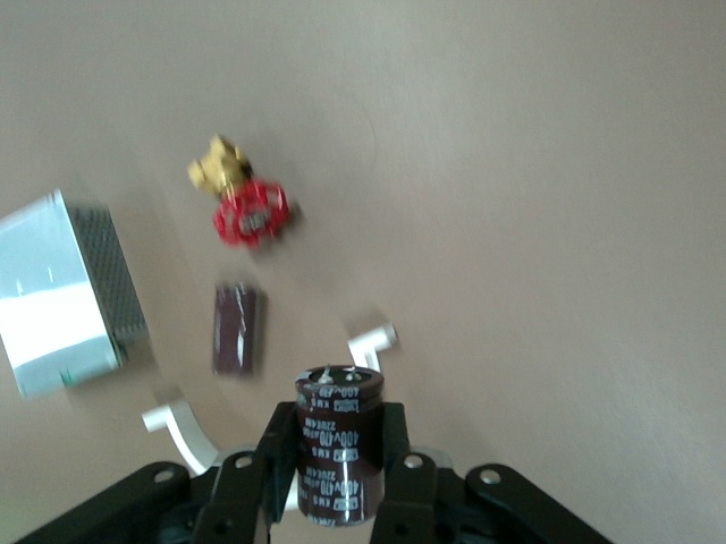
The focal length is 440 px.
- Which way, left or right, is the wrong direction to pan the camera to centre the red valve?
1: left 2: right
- 2
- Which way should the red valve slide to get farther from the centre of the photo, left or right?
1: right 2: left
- 2
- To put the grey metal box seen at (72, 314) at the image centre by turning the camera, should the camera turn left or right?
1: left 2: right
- 1
